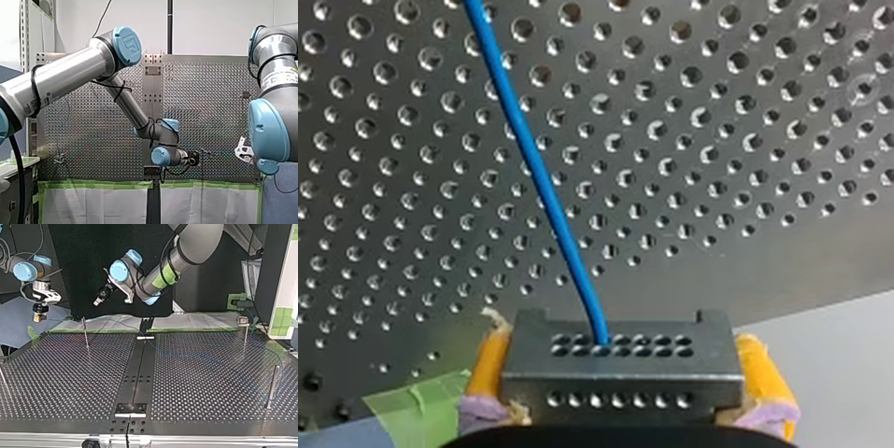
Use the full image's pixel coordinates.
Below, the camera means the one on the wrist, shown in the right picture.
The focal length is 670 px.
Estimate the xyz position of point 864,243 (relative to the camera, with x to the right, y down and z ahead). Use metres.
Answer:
(0.133, 0.010, 0.330)

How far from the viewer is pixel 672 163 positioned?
30.5 cm

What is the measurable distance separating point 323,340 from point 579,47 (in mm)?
218

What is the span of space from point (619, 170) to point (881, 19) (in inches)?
4.79

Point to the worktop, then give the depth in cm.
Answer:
(805, 134), 28.9 cm

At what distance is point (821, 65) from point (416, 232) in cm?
19.6

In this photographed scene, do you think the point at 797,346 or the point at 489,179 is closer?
the point at 489,179

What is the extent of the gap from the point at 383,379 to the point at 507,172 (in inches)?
6.27

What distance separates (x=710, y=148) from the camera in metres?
0.301

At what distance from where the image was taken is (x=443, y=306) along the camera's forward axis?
0.349 m

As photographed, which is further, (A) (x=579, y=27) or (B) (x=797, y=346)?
(B) (x=797, y=346)

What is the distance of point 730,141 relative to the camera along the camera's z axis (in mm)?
293

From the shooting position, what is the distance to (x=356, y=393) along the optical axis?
39.0 cm

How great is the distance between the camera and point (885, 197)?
0.311 meters

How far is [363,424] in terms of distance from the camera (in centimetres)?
47.5

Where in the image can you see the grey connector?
(619, 348)

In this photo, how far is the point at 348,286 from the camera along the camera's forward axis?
1.128ft

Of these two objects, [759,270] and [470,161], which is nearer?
[470,161]

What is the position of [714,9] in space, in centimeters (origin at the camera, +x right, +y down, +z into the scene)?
(4.5, -8.1, 25.7)

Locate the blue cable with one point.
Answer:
[534, 156]
